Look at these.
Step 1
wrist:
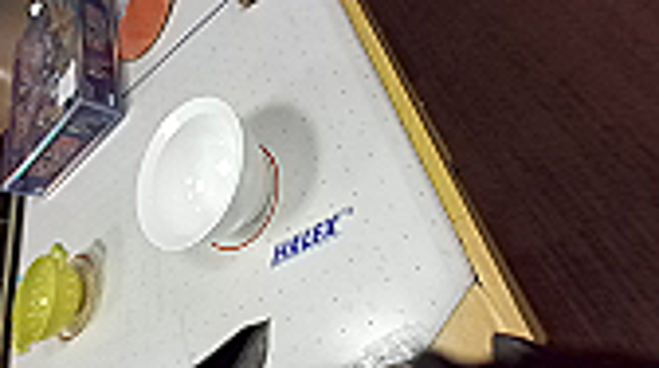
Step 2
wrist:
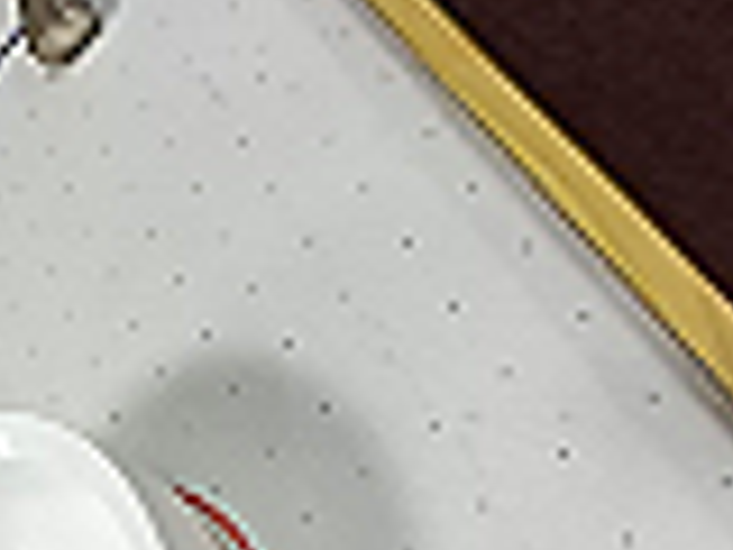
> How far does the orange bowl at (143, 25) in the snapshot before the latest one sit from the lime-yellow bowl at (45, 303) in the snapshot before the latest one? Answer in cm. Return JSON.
{"estimate_cm": 44.4}
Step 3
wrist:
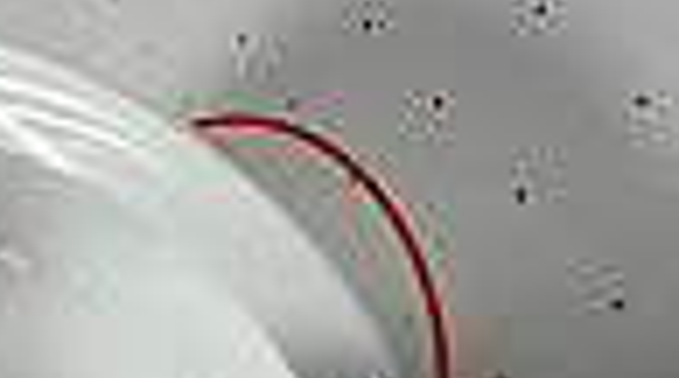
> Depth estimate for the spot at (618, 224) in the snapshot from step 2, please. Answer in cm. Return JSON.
{"estimate_cm": 21.4}
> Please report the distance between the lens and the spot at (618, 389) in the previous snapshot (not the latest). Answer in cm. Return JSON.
{"estimate_cm": 21.8}
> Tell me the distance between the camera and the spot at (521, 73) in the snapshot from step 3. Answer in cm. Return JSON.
{"estimate_cm": 12.6}
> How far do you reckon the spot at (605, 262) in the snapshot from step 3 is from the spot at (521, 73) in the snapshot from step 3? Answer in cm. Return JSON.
{"estimate_cm": 3.8}
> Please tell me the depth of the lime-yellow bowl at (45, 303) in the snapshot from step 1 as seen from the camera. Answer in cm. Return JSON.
{"estimate_cm": 47.7}
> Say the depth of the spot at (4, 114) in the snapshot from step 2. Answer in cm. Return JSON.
{"estimate_cm": 37.3}
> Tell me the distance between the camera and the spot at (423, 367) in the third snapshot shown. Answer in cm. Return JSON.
{"estimate_cm": 13.1}
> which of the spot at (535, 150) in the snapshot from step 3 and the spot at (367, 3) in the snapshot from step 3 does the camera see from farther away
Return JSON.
{"estimate": "spot at (367, 3) in the snapshot from step 3"}
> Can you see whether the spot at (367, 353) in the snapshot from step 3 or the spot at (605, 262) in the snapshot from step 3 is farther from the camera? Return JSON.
{"estimate": "spot at (605, 262) in the snapshot from step 3"}
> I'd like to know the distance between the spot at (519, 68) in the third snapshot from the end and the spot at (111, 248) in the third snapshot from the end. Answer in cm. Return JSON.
{"estimate_cm": 106.0}
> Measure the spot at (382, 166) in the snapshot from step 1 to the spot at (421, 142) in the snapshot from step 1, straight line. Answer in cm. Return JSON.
{"estimate_cm": 4.4}
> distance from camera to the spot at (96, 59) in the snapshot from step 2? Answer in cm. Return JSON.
{"estimate_cm": 34.9}
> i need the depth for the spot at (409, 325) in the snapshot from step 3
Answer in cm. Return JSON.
{"estimate_cm": 13.3}
